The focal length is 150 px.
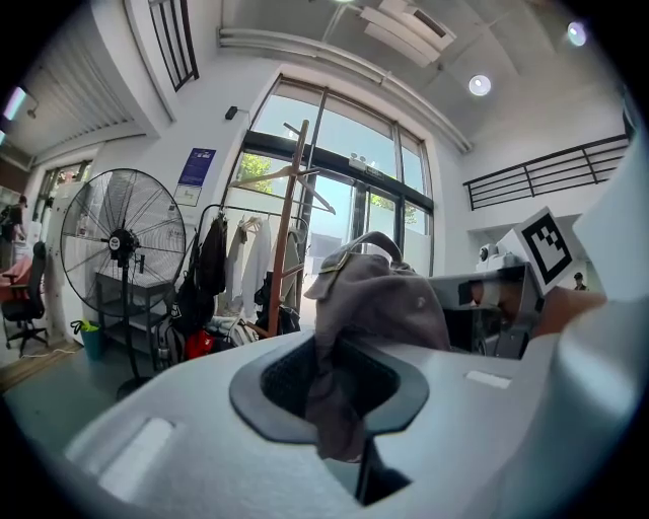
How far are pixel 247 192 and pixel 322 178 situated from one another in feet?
3.33

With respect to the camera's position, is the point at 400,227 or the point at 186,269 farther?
the point at 400,227

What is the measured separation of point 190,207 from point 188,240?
32.5cm

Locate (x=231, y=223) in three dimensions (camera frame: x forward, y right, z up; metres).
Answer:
(1.470, -0.986, 0.388)

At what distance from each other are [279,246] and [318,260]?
1420 millimetres

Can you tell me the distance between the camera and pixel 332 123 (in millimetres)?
2036

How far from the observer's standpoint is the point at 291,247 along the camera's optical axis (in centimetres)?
121.3

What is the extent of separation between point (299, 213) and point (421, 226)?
239.6 cm

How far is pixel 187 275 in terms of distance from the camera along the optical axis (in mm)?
1088

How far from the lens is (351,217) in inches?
82.41

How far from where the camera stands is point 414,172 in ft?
8.92

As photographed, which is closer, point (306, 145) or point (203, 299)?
point (203, 299)

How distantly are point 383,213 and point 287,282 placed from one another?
1935mm

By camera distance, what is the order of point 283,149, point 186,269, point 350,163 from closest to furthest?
point 186,269
point 283,149
point 350,163

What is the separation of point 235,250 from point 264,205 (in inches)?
33.72

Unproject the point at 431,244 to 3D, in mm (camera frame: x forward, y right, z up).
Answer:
(2739, 2181, 305)

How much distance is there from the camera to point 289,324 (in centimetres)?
53.6

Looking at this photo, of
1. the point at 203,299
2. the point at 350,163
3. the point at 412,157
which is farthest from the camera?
the point at 412,157

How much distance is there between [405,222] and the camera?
2.49 m

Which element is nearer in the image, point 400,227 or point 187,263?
point 187,263

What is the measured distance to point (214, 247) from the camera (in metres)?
1.02

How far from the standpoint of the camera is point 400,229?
235.7cm

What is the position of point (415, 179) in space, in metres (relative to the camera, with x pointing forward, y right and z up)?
(2.710, 1.899, 1.671)
